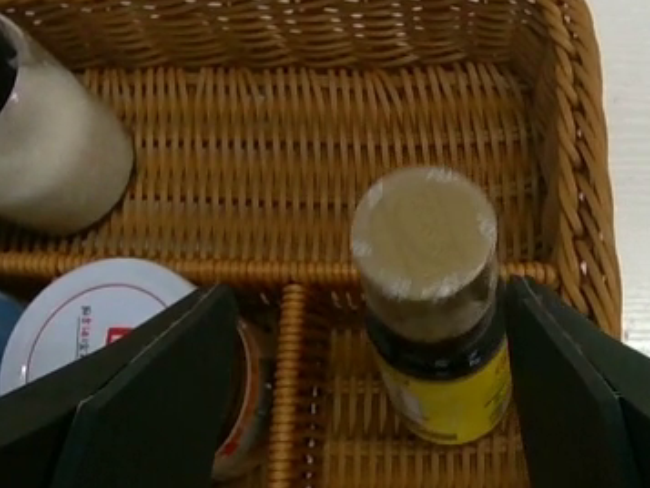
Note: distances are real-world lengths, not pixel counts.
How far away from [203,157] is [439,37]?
0.380ft

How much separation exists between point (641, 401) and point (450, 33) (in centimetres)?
23.9

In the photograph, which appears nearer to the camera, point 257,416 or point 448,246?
point 448,246

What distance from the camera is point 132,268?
0.206 meters

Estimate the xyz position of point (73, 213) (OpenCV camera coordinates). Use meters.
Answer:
(-0.102, -0.013, 0.303)

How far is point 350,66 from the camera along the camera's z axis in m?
0.317

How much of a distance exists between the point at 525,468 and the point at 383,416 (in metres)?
0.055

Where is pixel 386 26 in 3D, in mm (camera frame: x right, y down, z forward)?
(26, -91, 294)

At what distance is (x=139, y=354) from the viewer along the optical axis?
106mm

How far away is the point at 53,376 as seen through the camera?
100 millimetres

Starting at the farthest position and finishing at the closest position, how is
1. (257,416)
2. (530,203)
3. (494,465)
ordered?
(530,203) > (494,465) > (257,416)

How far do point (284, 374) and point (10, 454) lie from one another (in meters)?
0.167

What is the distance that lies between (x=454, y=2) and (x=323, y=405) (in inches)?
6.45

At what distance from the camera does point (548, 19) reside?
25.1cm

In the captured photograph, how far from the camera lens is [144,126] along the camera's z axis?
1.087 ft

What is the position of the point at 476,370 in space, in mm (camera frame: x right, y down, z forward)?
(38, 32, 180)

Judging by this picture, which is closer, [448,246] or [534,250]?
[448,246]

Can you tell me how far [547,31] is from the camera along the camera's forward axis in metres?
0.256

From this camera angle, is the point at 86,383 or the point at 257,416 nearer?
the point at 86,383

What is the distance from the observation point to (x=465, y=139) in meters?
0.297

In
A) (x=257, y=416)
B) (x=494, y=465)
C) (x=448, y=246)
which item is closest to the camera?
(x=448, y=246)

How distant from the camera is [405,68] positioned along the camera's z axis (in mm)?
313

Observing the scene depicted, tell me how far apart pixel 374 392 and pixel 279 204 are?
0.290ft
